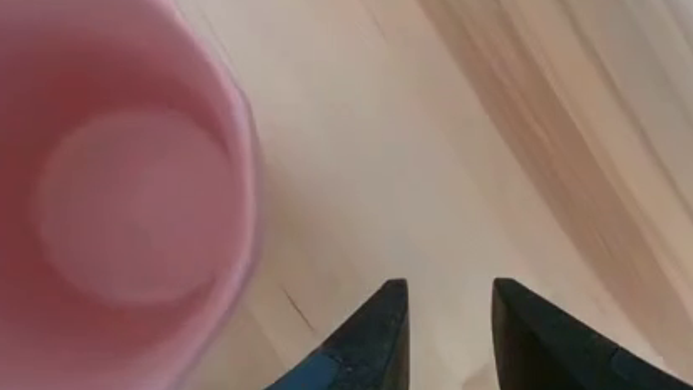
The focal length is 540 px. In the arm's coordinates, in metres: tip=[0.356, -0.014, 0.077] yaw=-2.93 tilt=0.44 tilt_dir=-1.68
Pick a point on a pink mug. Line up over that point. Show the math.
Pink mug: pixel (64, 141)
Spot straight below the gripper: (398, 271)
Offset right in the picture ~ -0.107 m
Offset up in the picture ~ 0.043 m
Picture right, in the arm's axes = (cos(yaw), sin(yaw)) = (cos(-2.93), sin(-2.93)) = (-0.978, -0.210)
Picture up, in the arm's axes = (-sin(yaw), cos(yaw)) = (0.210, -0.978)
Move = offset right * picture right + offset up * picture up = -0.107 * (-0.978, -0.210) + 0.043 * (0.210, -0.978) = (0.114, -0.020) m
New position = tip + move = (0.356, -0.014) + (0.114, -0.020) = (0.470, -0.034) m
Length of the move = sqrt(0.114**2 + (-0.020)**2) = 0.116 m
Already lined up (within 0.02 m)? 0.116 >= 0.02, so no
